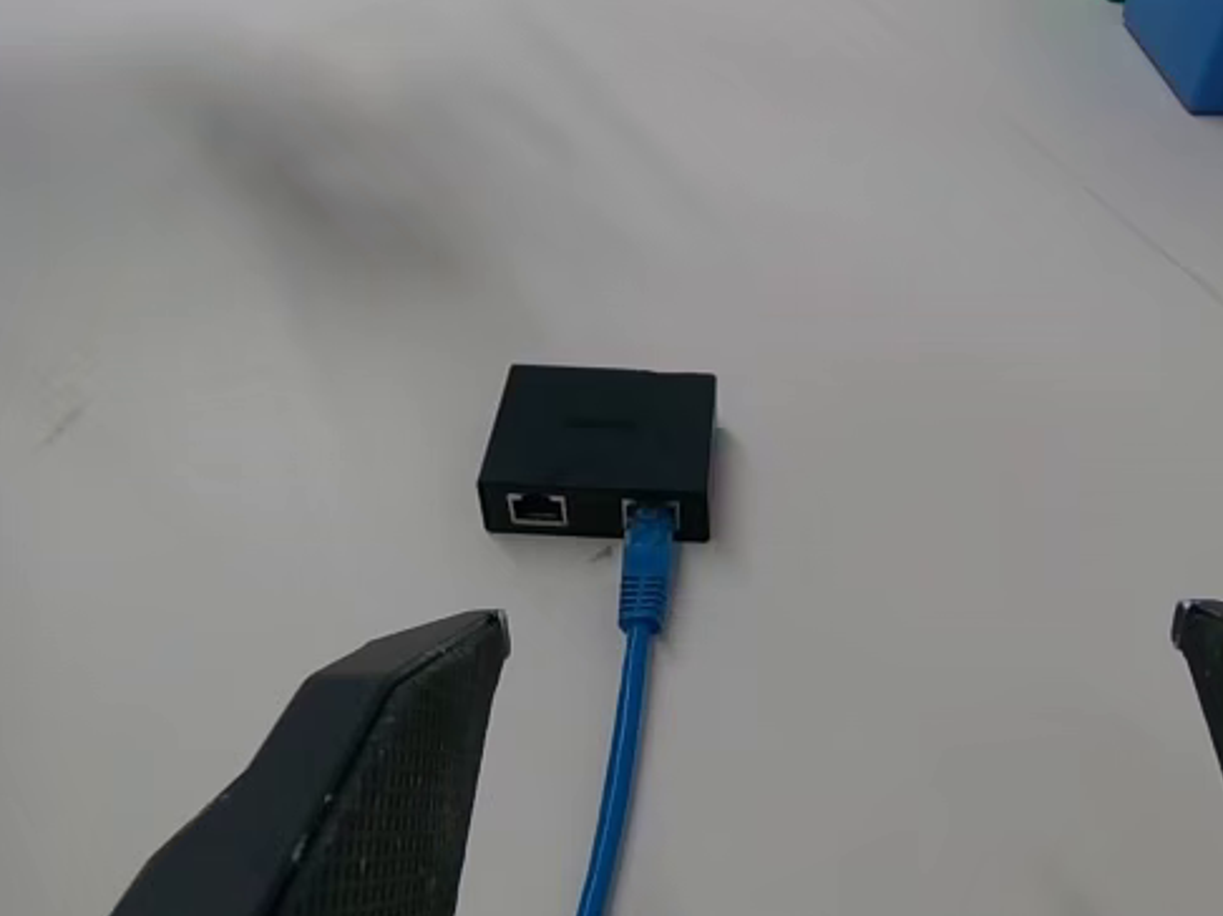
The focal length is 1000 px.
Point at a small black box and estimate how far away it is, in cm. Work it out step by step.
Position in the image: (592, 441)
Edge pixels: (488, 447), (711, 457)
Span in pixels = sqrt((711 - 488)^2 + (457 - 447)^2) = 223 px
True span: about 5.2 cm
Distance = focal length * true span / span in pixels = 1000 * 5.2 / 223 = 23.3 cm
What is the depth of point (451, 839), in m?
0.086
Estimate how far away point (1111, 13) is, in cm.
48.0
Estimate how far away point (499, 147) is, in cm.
35.4
